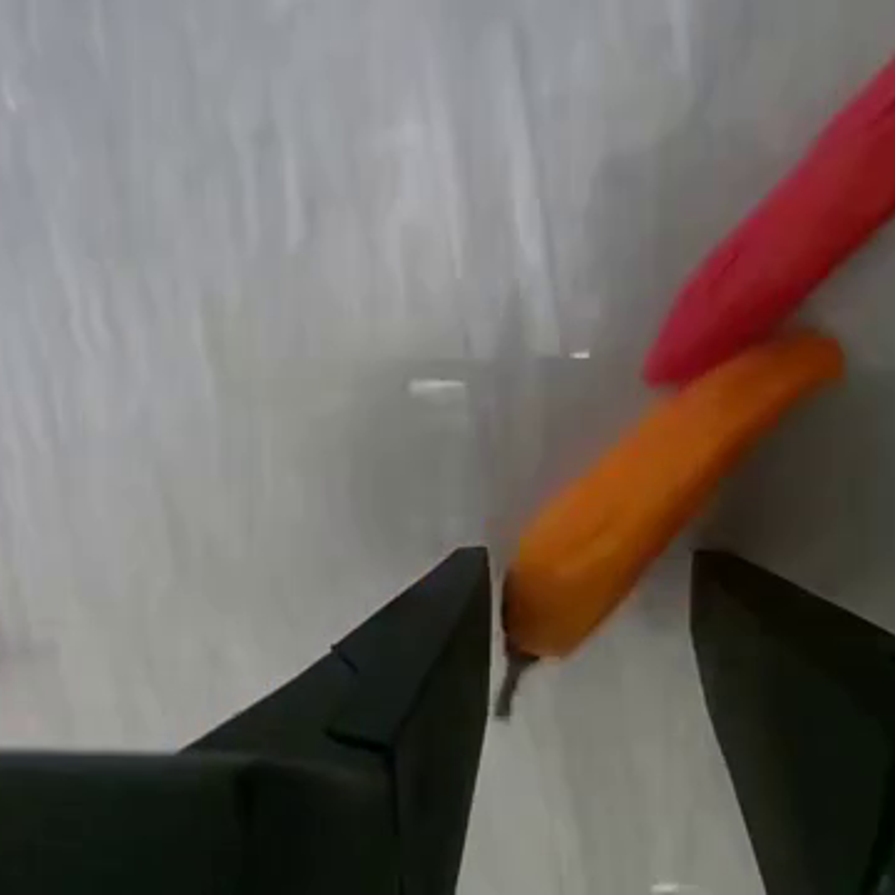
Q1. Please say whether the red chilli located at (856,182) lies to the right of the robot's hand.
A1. Yes

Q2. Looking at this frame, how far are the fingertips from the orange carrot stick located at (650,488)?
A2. About 2cm

